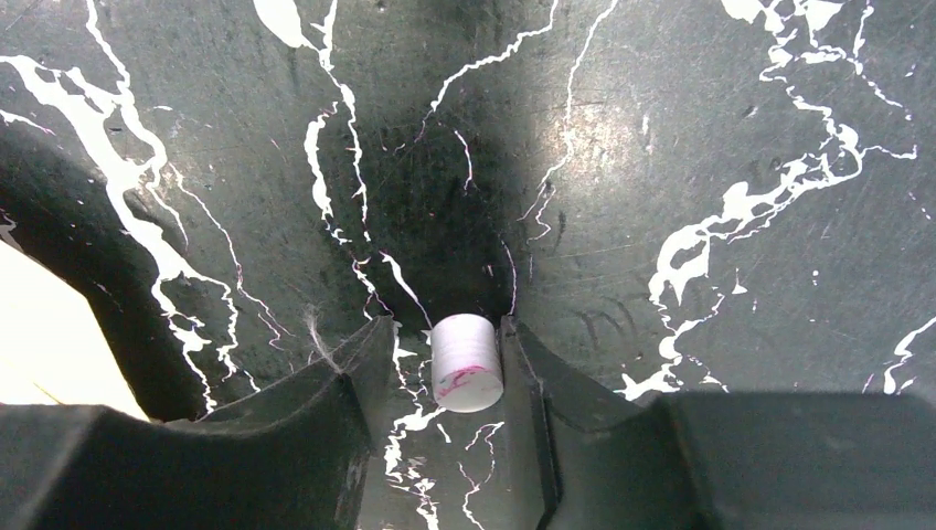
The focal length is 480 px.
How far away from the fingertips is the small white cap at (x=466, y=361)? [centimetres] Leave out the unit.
2.0
